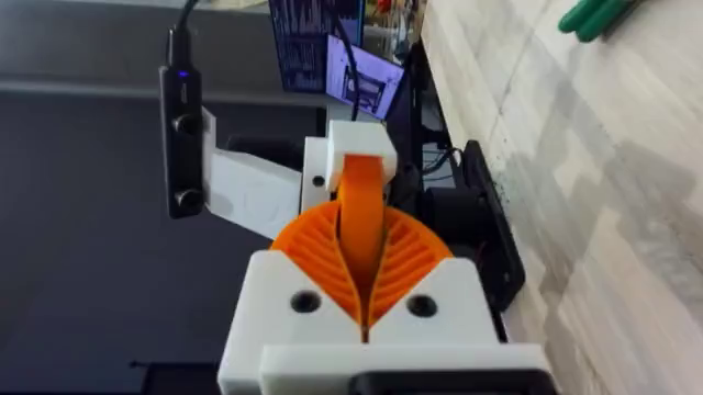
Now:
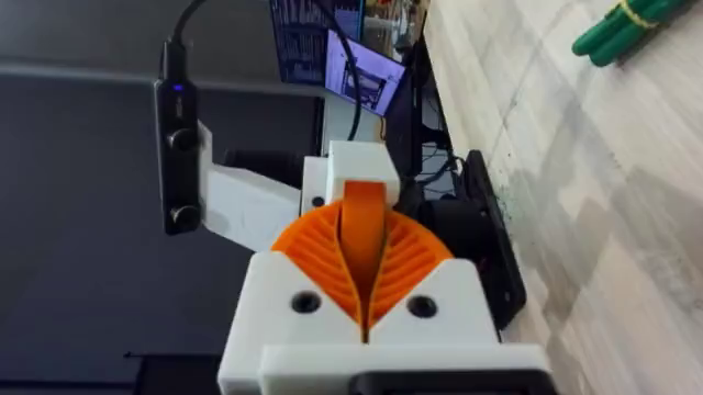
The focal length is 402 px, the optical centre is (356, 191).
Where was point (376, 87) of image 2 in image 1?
[376, 90]
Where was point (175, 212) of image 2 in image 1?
[179, 195]
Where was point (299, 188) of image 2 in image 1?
[300, 170]
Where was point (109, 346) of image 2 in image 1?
[114, 357]
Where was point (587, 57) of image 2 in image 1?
[573, 34]
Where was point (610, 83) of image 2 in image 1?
[596, 58]
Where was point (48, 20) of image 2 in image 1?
[55, 37]
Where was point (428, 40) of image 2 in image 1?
[426, 41]
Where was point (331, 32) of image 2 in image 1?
[330, 37]
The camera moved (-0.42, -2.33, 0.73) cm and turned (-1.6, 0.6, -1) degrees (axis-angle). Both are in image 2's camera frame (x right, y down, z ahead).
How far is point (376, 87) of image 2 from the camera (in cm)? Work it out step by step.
In image 1: (376, 90)
Lens distortion: small
Corrected for the turn = (376, 90) rotated by (1.6, -0.6, 1) degrees = (374, 78)
Shift in y = 78 − 87 = -9 px, too small to triangulate
Depth by eye ≈ 98.9 cm
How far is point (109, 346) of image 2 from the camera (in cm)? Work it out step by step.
In image 1: (114, 357)
Lens distortion: small
Corrected for the turn = (114, 357) rotated by (1.6, -0.6, 1) degrees = (108, 341)
Shift in y = 341 − 346 = -5 px, too small to triangulate
Depth by eye ≈ 201.8 cm
